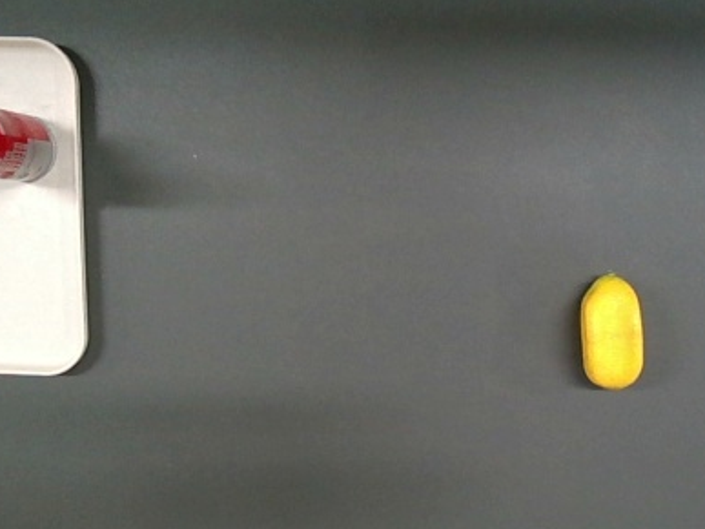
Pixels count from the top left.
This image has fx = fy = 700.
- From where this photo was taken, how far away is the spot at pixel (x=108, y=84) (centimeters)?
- approximately 59.1 cm
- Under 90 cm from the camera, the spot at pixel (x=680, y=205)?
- yep
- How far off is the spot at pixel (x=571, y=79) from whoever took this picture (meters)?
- approximately 0.532 m
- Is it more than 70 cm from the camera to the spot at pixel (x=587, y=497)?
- nope
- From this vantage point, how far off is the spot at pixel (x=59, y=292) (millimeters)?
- approximately 608 mm
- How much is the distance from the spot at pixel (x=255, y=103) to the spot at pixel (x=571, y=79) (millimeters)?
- approximately 245 mm
